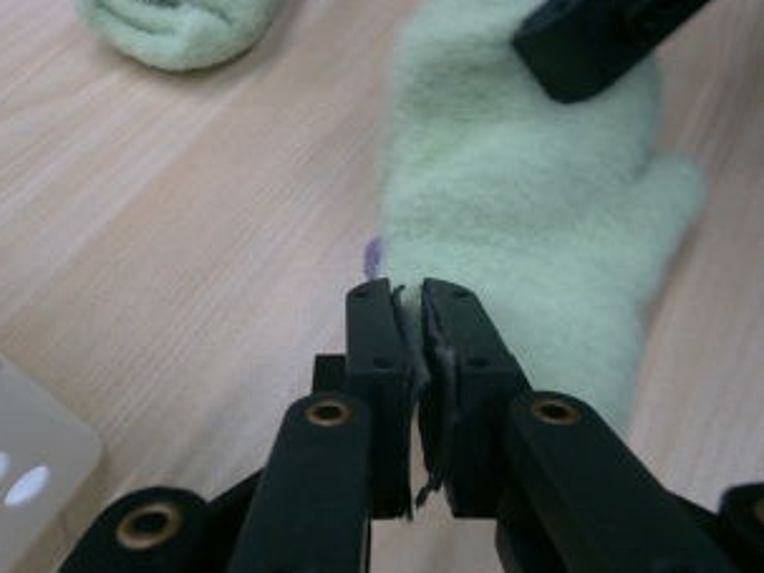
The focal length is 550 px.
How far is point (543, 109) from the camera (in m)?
0.11
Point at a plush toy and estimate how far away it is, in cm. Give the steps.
Pixel: (182, 26)
Edge pixels: (92, 26), (266, 26)
Size in the image = 266 − 92 = 174 px
True size ≈ 6.2 cm
Distance from the camera = focal length × true size / size in the image = 550 × 6.2 / 174 = 19.6 cm
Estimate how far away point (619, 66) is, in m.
0.10
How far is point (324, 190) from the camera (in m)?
0.17
